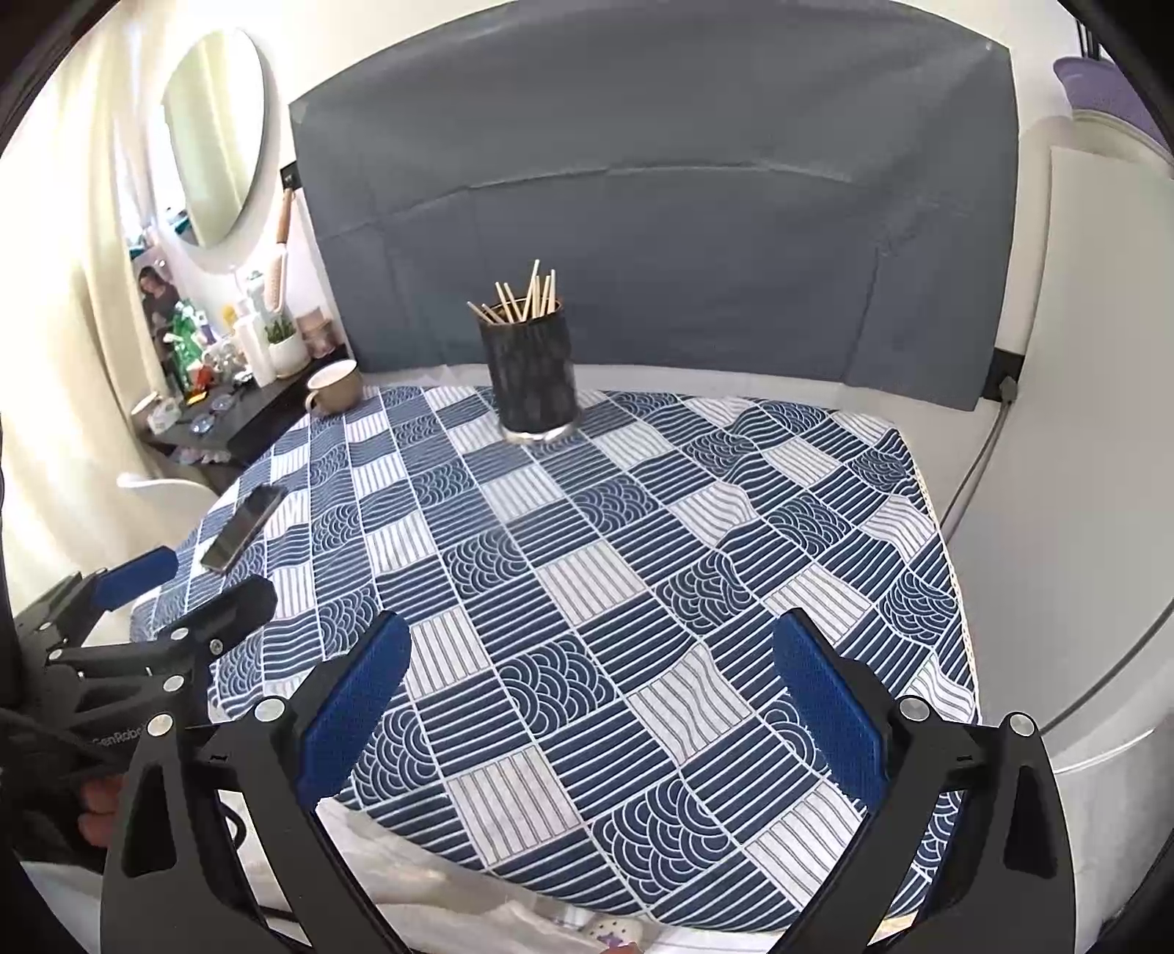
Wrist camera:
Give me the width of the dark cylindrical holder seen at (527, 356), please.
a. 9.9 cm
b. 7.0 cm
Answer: a
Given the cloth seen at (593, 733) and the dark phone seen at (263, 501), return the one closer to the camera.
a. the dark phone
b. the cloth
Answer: b
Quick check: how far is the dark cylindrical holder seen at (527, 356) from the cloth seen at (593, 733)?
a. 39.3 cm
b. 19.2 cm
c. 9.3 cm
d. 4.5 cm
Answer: a
